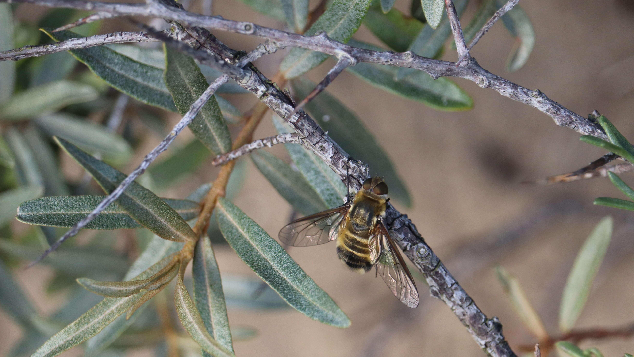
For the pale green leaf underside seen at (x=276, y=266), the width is 0.2 in.
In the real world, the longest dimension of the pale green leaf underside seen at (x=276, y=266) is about 0.9 in.
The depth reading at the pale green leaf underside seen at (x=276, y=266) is 2.7 in.
